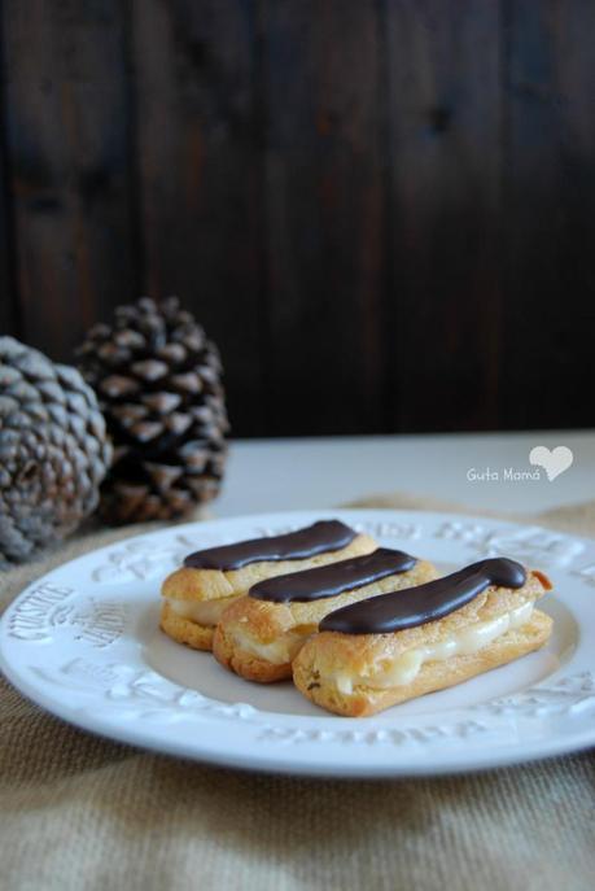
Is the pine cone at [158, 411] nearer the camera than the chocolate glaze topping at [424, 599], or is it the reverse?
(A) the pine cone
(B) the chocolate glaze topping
(B) the chocolate glaze topping
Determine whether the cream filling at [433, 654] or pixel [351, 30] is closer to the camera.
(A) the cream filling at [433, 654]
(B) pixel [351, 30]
(A) the cream filling at [433, 654]
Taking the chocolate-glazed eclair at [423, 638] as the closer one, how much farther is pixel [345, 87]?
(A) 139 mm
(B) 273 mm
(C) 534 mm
(C) 534 mm
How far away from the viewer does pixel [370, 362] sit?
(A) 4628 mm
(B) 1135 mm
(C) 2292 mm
(B) 1135 mm
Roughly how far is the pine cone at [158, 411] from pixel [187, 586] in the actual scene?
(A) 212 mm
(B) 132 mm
(A) 212 mm
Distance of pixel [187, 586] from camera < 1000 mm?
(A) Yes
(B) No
(A) Yes
